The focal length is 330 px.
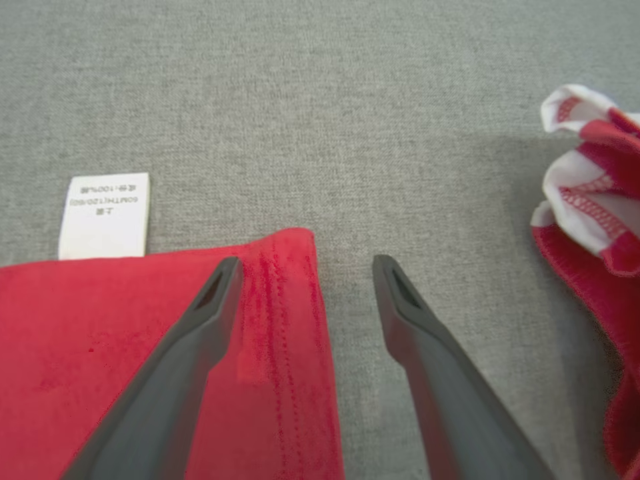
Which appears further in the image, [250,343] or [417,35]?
[417,35]

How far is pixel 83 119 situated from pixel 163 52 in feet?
0.14

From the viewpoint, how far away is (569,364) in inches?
5.02

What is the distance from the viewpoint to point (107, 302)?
98 mm

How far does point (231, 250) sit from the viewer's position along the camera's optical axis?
112 millimetres

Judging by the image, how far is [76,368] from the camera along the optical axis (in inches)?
3.63

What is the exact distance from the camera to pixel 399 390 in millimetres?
113

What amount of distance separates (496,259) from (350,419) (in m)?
0.08

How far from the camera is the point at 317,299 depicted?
0.363 ft

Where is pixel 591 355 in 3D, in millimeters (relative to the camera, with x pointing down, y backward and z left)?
(44, -130, -103)

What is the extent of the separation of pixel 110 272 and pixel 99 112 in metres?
0.06

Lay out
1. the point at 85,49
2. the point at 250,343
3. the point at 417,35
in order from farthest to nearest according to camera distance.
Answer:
the point at 417,35 > the point at 85,49 > the point at 250,343

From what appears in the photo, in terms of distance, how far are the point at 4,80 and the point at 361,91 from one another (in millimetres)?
145

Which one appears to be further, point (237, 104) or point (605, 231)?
point (237, 104)

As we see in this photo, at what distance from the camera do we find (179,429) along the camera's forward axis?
0.06 metres

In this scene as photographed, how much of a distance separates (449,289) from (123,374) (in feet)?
0.37

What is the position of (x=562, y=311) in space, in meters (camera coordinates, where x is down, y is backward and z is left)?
(0.028, -0.132, -0.093)

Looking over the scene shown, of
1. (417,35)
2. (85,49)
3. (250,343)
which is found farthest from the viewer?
(417,35)

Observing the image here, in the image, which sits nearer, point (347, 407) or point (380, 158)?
point (347, 407)

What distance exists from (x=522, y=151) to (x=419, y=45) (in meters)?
0.07

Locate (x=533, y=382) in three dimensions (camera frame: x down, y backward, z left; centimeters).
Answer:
(5.1, -12.3, -7.7)

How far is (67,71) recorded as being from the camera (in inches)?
4.73

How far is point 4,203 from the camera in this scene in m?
0.10
